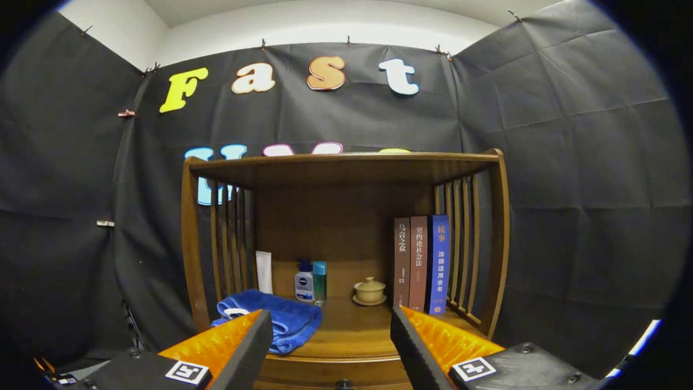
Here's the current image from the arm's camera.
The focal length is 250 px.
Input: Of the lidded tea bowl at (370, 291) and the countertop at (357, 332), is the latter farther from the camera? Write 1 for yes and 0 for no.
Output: 0
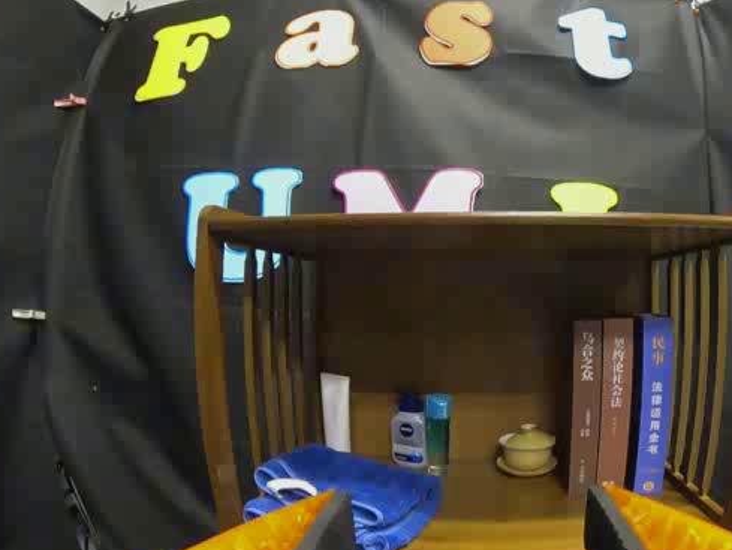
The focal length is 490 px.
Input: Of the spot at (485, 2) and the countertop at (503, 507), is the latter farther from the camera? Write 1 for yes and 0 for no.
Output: 0
